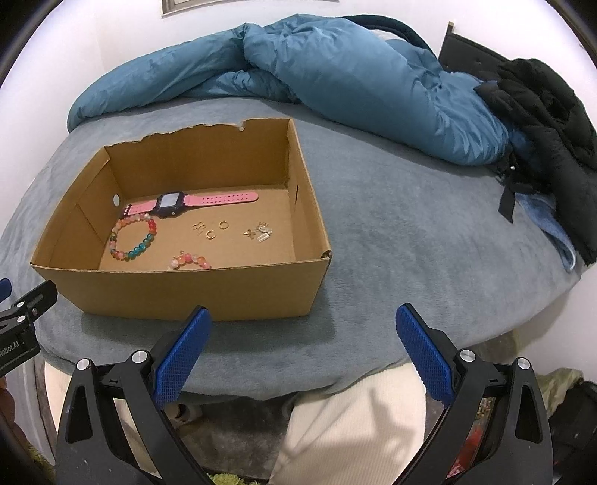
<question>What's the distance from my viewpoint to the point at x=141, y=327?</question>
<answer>19.1 cm.</answer>
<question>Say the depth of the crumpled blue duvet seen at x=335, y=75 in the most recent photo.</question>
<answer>35.8 cm.</answer>
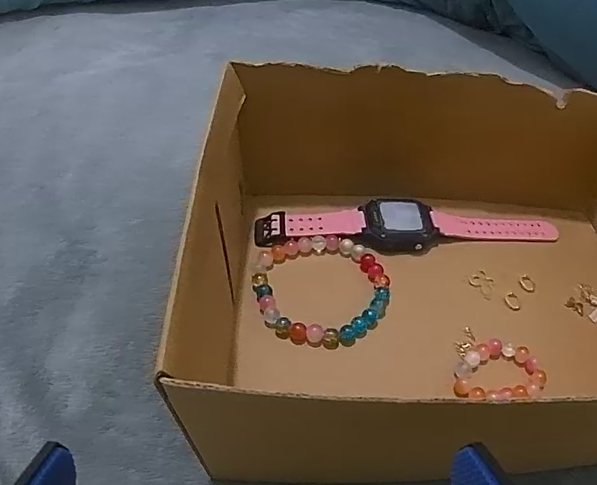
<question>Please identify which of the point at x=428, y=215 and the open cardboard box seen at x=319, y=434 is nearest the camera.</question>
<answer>The open cardboard box seen at x=319, y=434.</answer>
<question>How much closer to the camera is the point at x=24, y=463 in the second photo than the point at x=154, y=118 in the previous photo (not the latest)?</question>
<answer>29.6 cm.</answer>
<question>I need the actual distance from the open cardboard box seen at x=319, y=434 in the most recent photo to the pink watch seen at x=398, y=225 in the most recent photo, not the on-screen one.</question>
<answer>18.4 cm.</answer>
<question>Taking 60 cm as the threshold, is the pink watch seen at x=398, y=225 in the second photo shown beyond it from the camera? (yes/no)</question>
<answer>No.</answer>
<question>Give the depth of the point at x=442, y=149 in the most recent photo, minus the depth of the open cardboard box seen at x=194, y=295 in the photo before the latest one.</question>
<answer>15.9 cm.</answer>
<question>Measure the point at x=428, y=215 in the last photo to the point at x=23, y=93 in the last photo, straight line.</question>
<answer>47.8 cm.</answer>
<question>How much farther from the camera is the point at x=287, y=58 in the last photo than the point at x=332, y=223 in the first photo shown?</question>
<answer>20.1 cm.</answer>
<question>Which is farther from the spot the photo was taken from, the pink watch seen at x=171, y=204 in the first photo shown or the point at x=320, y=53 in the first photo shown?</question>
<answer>The point at x=320, y=53 in the first photo shown.</answer>
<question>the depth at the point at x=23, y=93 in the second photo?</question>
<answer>47.8 cm.</answer>
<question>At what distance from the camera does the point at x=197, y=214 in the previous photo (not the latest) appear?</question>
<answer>29.2 cm.</answer>
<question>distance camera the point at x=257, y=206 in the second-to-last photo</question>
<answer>31.1 cm.</answer>
